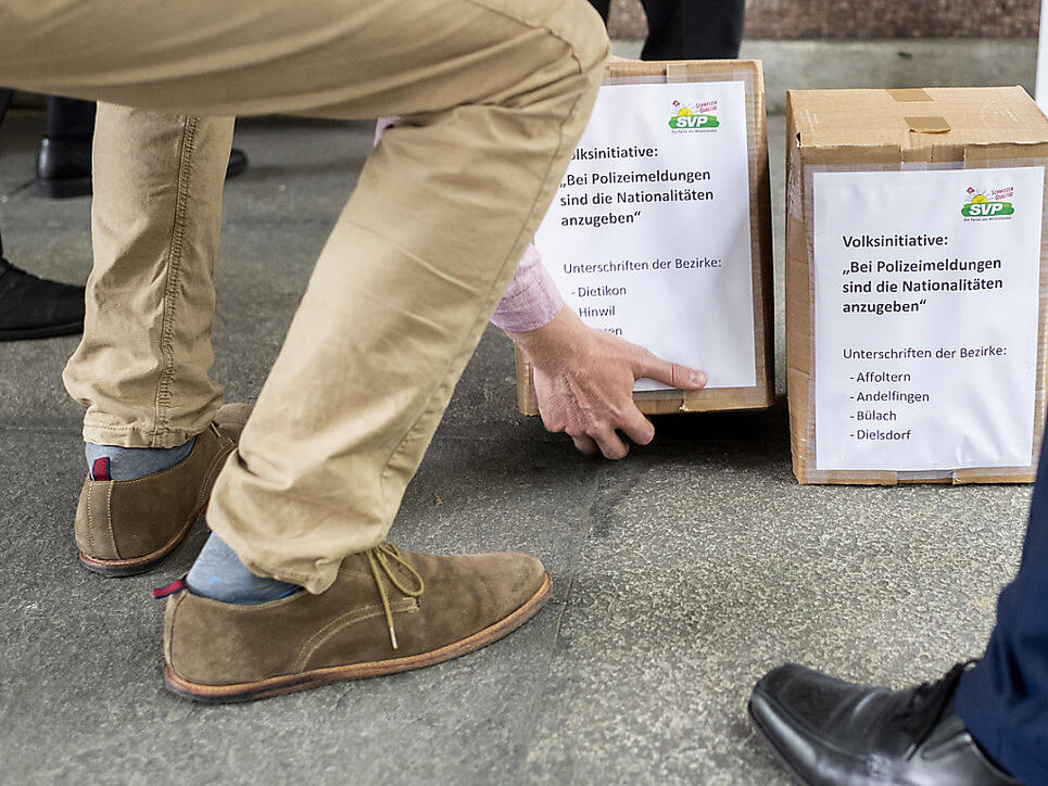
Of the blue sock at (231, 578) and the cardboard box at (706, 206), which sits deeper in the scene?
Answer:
cardboard box
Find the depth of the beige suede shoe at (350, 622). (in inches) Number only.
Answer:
53.9
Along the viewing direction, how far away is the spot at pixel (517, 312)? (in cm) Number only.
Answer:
154.4
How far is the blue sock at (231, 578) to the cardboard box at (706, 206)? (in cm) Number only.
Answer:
59.1
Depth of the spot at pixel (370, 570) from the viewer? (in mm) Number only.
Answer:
1375
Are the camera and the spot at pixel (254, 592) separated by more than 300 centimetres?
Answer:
no
